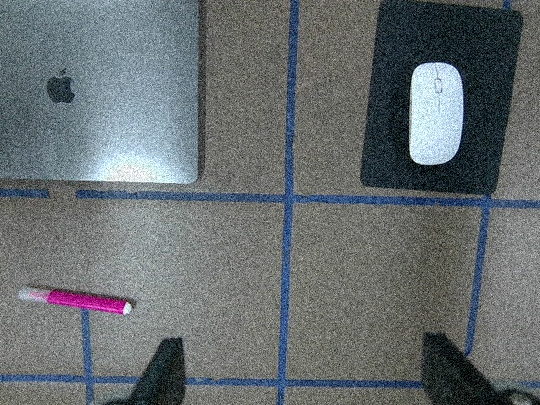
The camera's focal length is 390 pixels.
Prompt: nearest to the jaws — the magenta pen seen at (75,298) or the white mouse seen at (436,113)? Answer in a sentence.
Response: It's the white mouse that's closer.

